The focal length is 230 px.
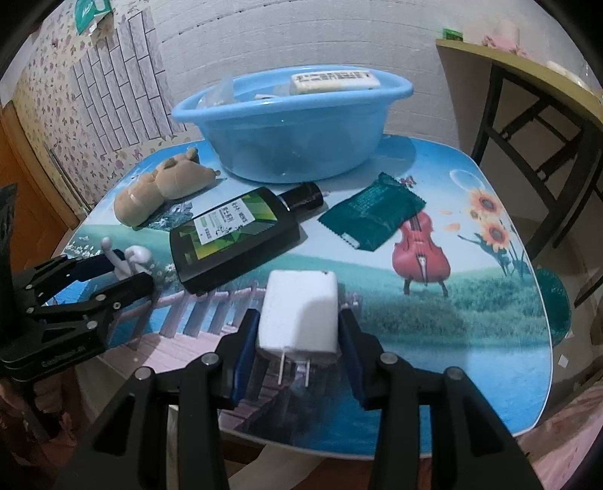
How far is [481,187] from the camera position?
0.201m

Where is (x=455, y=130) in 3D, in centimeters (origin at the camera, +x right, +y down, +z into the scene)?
(53.9, -42.6, 57.9)

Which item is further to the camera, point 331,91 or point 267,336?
point 331,91

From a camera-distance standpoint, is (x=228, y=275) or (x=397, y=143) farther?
(x=397, y=143)

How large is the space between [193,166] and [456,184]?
0.284m

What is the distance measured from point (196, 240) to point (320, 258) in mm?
88

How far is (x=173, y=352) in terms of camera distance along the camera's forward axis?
124 mm

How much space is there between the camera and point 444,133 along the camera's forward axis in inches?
23.68

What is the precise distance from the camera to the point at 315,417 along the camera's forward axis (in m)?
0.097

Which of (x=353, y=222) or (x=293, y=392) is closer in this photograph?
(x=293, y=392)

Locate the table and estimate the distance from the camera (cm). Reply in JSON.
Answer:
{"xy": [490, 320], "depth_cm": 11.2}

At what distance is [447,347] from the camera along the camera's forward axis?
0.356ft

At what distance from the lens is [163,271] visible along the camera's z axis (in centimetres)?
16.7

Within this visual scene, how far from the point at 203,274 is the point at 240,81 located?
29.6 centimetres

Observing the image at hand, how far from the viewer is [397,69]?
47.7cm

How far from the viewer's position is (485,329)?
109 mm

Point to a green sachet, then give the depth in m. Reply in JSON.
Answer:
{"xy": [371, 211], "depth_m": 0.174}

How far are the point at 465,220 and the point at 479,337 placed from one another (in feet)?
0.364

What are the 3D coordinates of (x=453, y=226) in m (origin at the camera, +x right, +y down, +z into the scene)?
(0.134, -0.024, 0.167)

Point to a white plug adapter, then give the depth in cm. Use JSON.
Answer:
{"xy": [300, 311], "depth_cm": 11.0}
